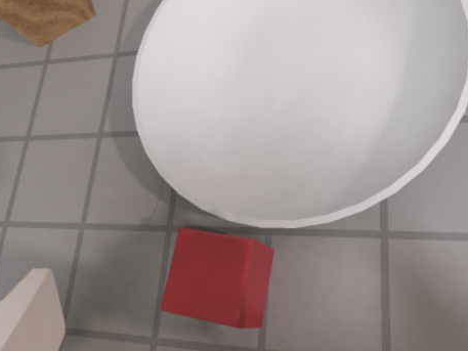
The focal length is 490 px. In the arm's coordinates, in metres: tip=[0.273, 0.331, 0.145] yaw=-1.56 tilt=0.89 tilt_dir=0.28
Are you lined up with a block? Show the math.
Block: pixel (218, 278)
Going straight down, the gripper lands at: (357, 313)
Error right in the image ≈ -0.048 m
Error up in the image ≈ 0.013 m
Image right, in the arm's axes = (cos(yaw), sin(yaw)) = (cos(-1.56), sin(-1.56)) = (0.011, -1.000)
Image up, in the arm's axes = (-sin(yaw), cos(yaw)) = (1.000, 0.011)
Move = error right * image right + error up * image up = -0.048 * (0.011, -1.000) + 0.013 * (1.000, 0.011) = (0.012, 0.048) m
New position = tip + move = (0.273, 0.331) + (0.012, 0.048) = (0.285, 0.379) m
Distance to move = sqrt(0.012^2 + 0.048^2) = 0.049 m
Lined up (within 0.02 m)? 0.049 >= 0.02, so no
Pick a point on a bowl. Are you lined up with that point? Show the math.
Bowl: pixel (305, 70)
Going straight down, the gripper lands at: (357, 313)
Error right in the image ≈ -0.016 m
Error up in the image ≈ 0.112 m
Image right, in the arm's axes = (cos(yaw), sin(yaw)) = (cos(-1.56), sin(-1.56)) = (0.011, -1.000)
Image up, in the arm's axes = (-sin(yaw), cos(yaw)) = (1.000, 0.011)
Move = error right * image right + error up * image up = -0.016 * (0.011, -1.000) + 0.112 * (1.000, 0.011) = (0.112, 0.017) m
New position = tip + move = (0.273, 0.331) + (0.112, 0.017) = (0.385, 0.348) m
Distance to move = sqrt(0.112^2 + 0.017^2) = 0.113 m
Lined up (within 0.02 m)? 0.113 >= 0.02, so no
